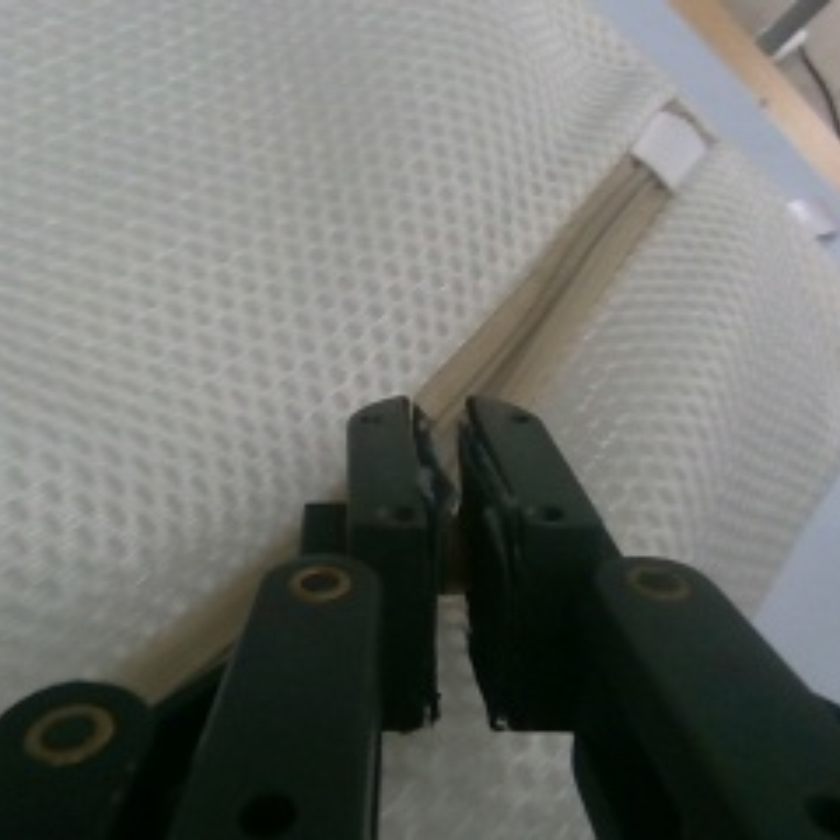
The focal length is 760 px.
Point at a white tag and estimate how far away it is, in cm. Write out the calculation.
Location: (680, 148)
Edge pixels: (648, 126), (693, 166)
Size in pixels = √((693 - 648)² + (166 - 126)²) = 60 px
Real size ≈ 1.3 cm
Depth = focal length · real size / size in pixels = 760 · 1.3 / 60 = 16.5 cm
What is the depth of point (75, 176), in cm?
11.8
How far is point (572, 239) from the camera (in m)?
0.148
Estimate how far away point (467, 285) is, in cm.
13.6
